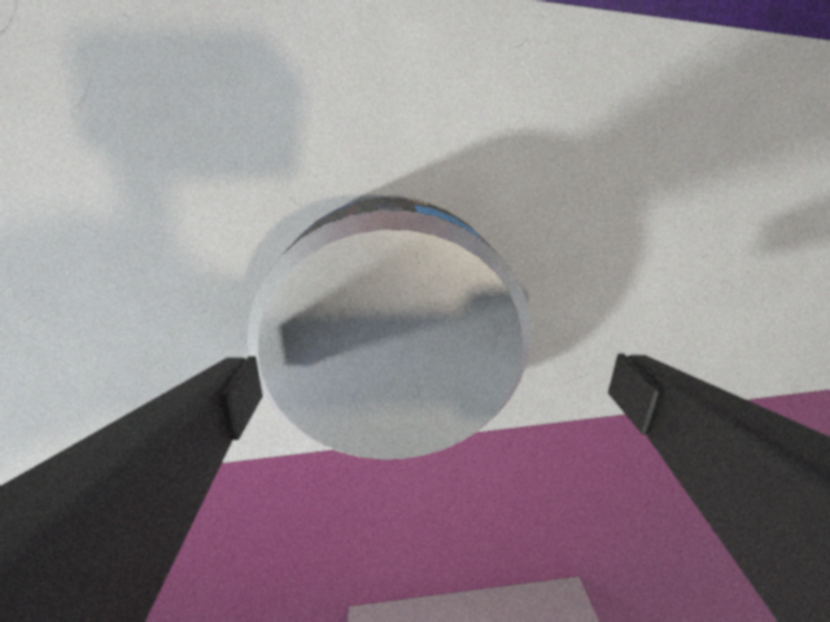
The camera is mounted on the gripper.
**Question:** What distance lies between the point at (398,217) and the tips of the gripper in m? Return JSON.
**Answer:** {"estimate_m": 0.043}

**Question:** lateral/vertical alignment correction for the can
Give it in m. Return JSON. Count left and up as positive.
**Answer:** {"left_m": 0.013, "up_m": 0.009}

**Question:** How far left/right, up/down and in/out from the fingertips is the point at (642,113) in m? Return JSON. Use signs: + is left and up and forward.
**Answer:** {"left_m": -0.068, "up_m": 0.067, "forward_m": 0.046}

